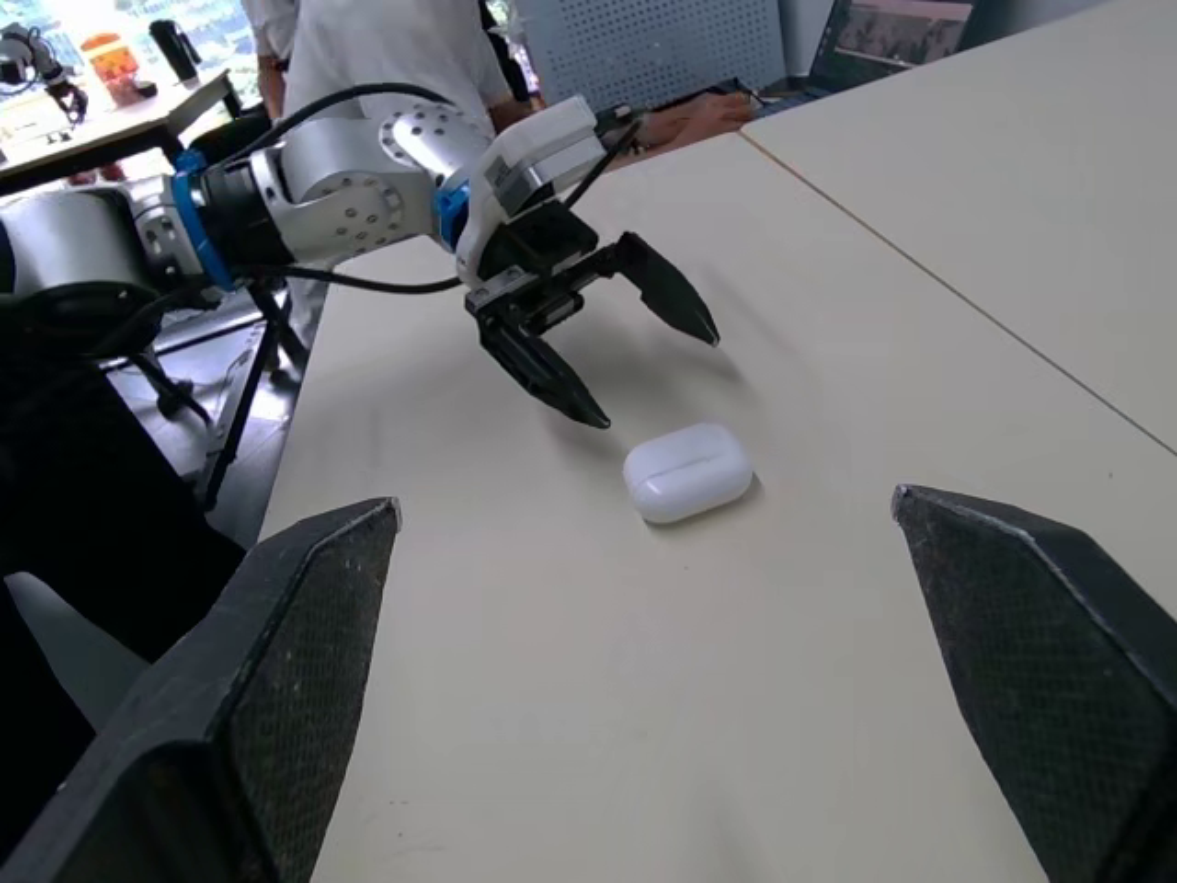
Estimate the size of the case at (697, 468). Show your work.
Actual size ≈ 5.4 cm
Endpoints: (629, 494), (744, 451)
Size in the image = √((744 - 629)² + (494 - 451)²) = 123 px
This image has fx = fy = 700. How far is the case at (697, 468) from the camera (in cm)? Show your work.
Depth = focal length · actual size / size in the image = 700 · 5.4 / 123 = 30.7 cm
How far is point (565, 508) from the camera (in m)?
0.335
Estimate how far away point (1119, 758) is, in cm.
6.1
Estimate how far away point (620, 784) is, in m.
0.228
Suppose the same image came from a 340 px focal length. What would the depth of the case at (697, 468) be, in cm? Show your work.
Depth = focal length · actual size / size in the image = 340 · 5.4 / 123 = 14.9 cm
